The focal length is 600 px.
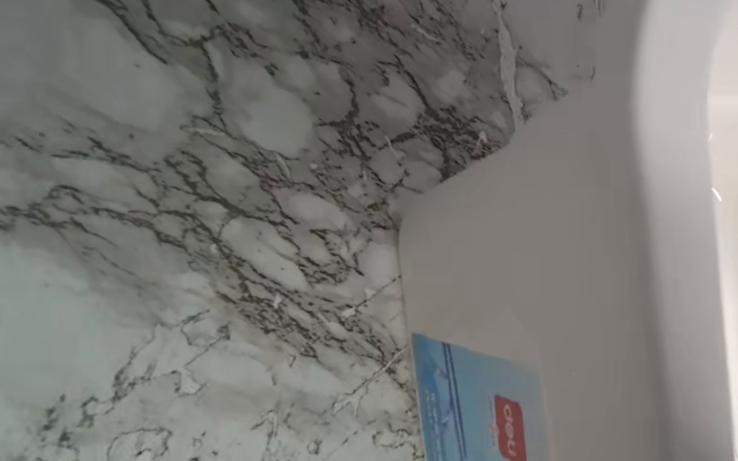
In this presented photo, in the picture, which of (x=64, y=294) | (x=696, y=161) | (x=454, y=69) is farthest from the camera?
(x=454, y=69)

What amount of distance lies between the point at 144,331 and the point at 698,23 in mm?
188

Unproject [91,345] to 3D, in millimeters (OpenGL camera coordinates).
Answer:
(-77, -33, -213)

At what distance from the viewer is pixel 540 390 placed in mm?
116

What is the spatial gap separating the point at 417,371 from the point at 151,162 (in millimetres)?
104

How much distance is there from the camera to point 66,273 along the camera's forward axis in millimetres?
213

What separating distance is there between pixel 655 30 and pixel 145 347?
185 mm

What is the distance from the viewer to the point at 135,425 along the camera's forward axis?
0.703 feet

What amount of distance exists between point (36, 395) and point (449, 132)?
154 mm

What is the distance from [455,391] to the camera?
0.178 metres

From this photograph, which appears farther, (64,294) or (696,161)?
(64,294)

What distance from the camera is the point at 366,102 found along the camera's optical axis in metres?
0.240

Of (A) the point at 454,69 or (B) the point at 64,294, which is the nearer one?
(B) the point at 64,294

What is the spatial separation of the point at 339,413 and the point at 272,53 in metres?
0.121

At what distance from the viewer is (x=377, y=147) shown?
0.241m

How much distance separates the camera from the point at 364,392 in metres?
0.233

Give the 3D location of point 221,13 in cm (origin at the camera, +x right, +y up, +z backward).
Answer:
(-4.3, 6.6, -22.9)

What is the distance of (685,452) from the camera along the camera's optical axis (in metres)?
0.073

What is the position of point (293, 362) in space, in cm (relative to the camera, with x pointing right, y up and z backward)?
(-2.4, -4.4, -22.8)

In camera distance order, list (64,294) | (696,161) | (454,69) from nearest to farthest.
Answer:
(696,161), (64,294), (454,69)

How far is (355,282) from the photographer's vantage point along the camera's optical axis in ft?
0.772

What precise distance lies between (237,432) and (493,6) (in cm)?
18.4
